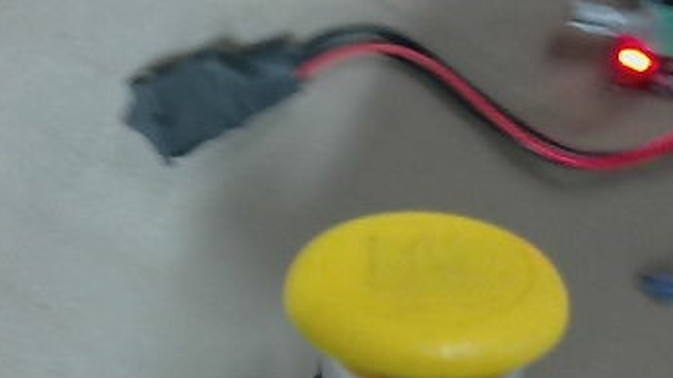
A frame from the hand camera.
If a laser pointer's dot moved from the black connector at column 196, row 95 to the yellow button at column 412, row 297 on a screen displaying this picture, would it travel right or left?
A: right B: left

A

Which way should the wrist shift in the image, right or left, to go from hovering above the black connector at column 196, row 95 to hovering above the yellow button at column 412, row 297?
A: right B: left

A

